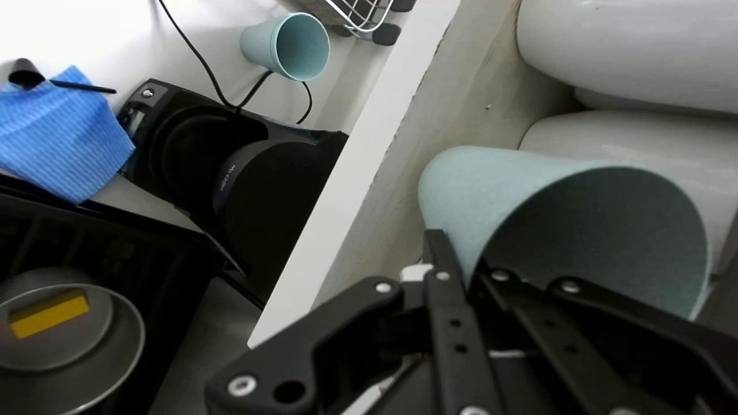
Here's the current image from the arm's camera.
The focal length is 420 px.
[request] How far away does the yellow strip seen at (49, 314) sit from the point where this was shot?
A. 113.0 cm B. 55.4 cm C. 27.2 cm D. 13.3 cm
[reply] B
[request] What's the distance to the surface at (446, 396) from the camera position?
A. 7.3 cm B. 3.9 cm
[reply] A
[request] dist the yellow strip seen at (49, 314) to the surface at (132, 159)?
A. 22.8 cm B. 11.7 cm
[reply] A
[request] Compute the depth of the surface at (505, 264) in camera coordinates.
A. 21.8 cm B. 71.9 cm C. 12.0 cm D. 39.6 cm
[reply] A
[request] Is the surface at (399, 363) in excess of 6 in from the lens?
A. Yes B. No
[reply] B
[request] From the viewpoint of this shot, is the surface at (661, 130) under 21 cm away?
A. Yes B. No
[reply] B
